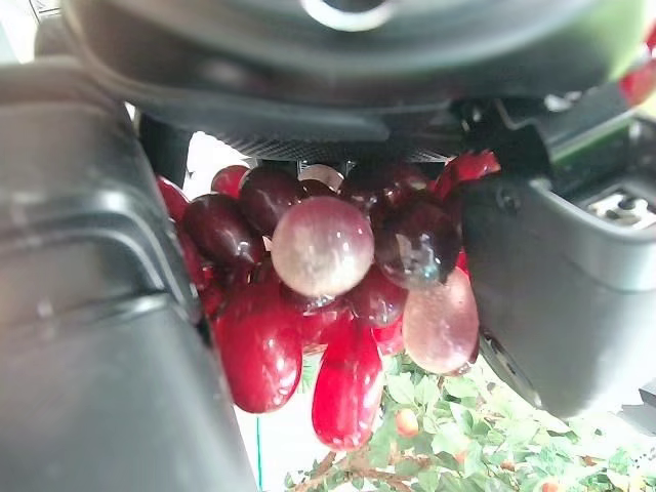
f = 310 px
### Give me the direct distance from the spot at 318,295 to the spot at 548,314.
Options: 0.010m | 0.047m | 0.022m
0.047m

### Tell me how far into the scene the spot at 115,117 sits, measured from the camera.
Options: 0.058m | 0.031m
0.058m

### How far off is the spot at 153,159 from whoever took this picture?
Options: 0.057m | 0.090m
0.090m

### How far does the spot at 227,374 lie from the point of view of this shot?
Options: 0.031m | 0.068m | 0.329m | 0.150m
0.068m

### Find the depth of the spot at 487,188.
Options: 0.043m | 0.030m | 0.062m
0.062m

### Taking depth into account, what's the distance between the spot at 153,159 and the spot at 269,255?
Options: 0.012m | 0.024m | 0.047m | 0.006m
0.047m

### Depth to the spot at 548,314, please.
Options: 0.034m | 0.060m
0.060m

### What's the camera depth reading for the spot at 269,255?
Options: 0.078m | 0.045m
0.078m

